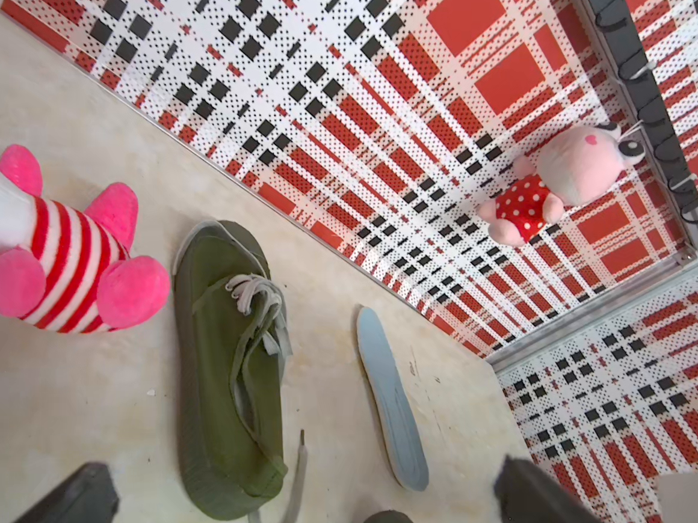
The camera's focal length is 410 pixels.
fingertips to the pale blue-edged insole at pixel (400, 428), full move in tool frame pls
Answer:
Right: 11.8 centimeters / down: 31.4 centimeters / forward: 28.9 centimeters
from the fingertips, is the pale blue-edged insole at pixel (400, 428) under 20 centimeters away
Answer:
No
